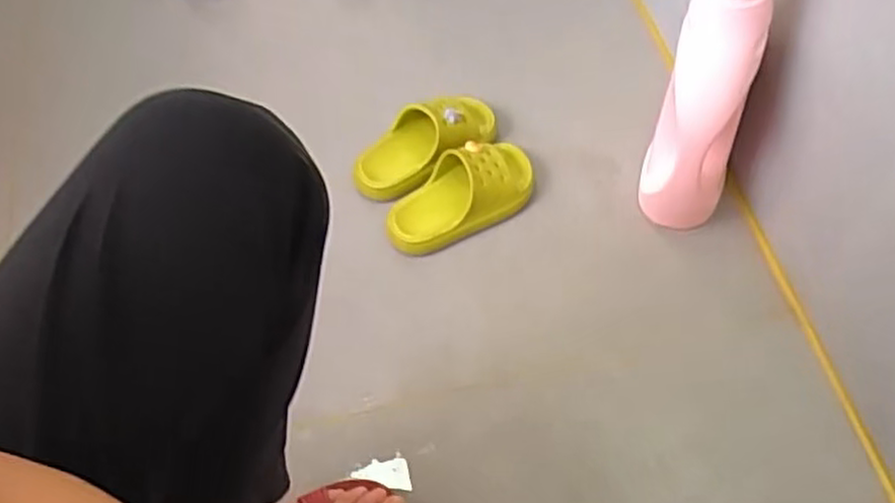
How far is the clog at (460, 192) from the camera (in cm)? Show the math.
Opposite edges: (385, 228), (531, 161)
Real size ≈ 17.4 cm
Size in the image = √((531 − 385)² + (228 − 161)²) = 161 px
Focal length ≈ 740 px
Distance from the camera = focal length × real size ÷ size in the image = 740 × 17.4 ÷ 161 = 80.0 cm
